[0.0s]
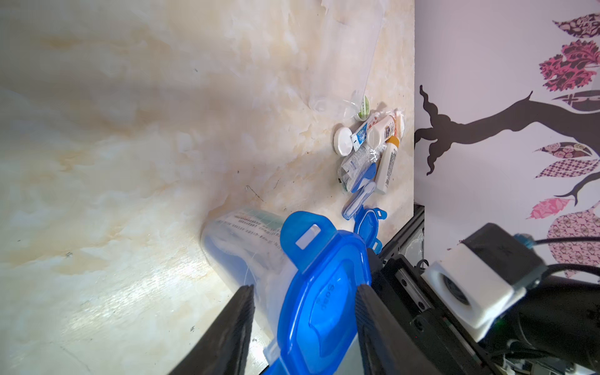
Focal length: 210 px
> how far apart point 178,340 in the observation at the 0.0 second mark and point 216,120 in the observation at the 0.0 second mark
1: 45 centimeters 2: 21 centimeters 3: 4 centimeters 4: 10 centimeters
2
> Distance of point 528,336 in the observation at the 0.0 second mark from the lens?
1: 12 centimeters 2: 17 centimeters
2
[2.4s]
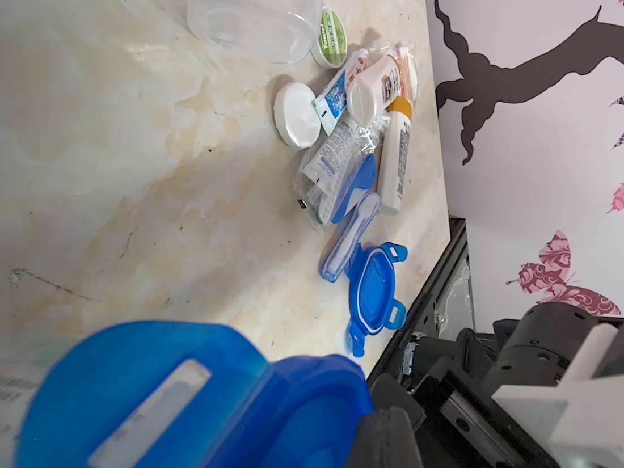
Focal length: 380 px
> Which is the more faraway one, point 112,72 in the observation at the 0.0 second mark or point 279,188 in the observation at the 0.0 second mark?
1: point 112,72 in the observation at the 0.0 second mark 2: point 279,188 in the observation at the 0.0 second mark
2
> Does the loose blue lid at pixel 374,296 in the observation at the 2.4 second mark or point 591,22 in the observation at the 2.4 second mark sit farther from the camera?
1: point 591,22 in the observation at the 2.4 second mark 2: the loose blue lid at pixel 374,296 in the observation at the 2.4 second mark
1
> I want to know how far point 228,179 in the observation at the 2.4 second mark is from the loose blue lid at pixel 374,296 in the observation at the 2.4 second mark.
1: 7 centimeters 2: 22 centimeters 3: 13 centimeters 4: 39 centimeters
2
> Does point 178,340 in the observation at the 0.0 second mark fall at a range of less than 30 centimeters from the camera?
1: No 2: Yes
2
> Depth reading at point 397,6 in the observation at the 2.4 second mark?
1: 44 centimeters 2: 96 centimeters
1
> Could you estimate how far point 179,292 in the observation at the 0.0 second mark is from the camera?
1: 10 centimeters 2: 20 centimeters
2
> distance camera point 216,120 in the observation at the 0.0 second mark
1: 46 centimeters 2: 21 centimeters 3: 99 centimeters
2
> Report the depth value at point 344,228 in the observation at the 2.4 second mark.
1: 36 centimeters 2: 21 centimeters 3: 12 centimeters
1
